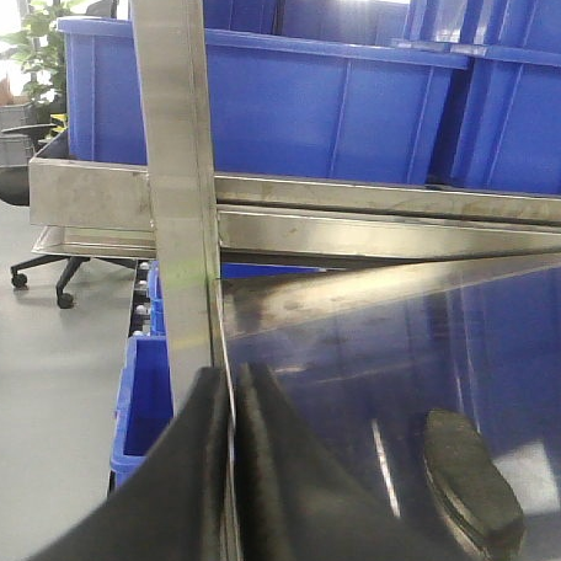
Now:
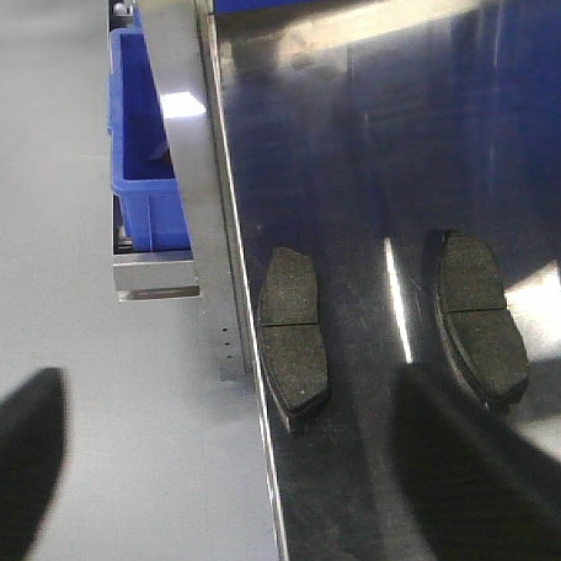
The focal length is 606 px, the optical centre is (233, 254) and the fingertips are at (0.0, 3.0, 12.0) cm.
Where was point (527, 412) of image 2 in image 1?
[526, 556]
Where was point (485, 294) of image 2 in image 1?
[468, 452]
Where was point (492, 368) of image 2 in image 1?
[483, 510]
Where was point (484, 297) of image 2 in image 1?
[467, 453]
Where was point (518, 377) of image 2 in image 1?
[511, 515]
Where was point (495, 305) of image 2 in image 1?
[479, 460]
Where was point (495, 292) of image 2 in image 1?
[477, 450]
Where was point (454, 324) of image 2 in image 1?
[441, 475]
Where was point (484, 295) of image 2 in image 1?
[467, 453]
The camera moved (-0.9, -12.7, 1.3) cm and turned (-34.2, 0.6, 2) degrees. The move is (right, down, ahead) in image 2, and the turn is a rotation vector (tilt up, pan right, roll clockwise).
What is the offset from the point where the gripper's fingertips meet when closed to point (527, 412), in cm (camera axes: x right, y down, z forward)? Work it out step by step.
In image 1: (526, 556)
Lens distortion: small
With the camera's turn undone = (526, 556) rotated by (34.2, -0.6, -2) degrees = (495, 162)
Parallax in y = 162 - 412 = -250 px
Pixels from centre = 162 - 254 = -92 px
Depth = (focal length · move down - pixels from centre · move ahead) / parallax = (606 · (-12.7) - (-92) · 1.3) / (-250) = (-7696.2 - (-119.6)) / (-250) = -7576.6 / (-250) = 30.3 cm
Right of the camera ≈ 14.5 cm
Down from the camera ≈ 7.9 cm
From the fingertips = (right, down, depth) - fingertips = (14.5, 7.9, 30.3) - (0.0, 3.0, 12.0) = (14.5, 4.9, 18.3) cm
Is that point where the fingertips would close? no
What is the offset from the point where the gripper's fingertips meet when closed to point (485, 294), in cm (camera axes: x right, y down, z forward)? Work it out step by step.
In image 1: (468, 452)
Lens distortion: small
With the camera's turn undone = (468, 452) rotated by (34.2, -0.6, -2) degrees = (459, 71)
Parallax in y = 71 - 294 = -223 px
Pixels from centre = 71 - 254 = -183 px
Depth = (focal length · move down - pixels from centre · move ahead) / parallax = (606 · (-12.7) - (-183) · 1.3) / (-223) = (-7696.2 - (-237.9)) / (-223) = -7458.3 / (-223) = 33.4 cm
Right of the camera = (x - centre x) · depth / focal length = (485 - 233) · 33.4 / 606 = 13.9 cm
Down from the camera = (y - centre y) · depth / focal length = (294 - 254) · 33.4 / 606 = 2.2 cm
From the fingertips = (right, down, depth) - fingertips = (13.9, 2.2, 33.4) - (0.0, 3.0, 12.0) = (13.9, -0.8, 21.4) cm
Is that point where the fingertips would close? no
